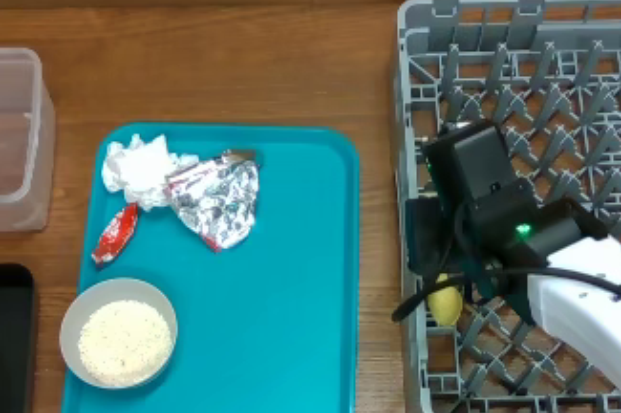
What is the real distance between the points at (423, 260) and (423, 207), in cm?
4.7
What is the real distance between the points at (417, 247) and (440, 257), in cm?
2.3
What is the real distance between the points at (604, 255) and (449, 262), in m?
0.223
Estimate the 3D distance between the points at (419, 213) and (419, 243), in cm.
2.7
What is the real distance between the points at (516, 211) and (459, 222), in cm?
7.5
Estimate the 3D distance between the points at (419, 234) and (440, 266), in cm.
3.5
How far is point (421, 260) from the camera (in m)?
0.775
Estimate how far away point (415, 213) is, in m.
0.767
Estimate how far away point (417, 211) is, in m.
0.767
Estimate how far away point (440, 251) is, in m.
0.776
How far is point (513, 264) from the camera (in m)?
0.589
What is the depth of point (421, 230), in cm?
77.0
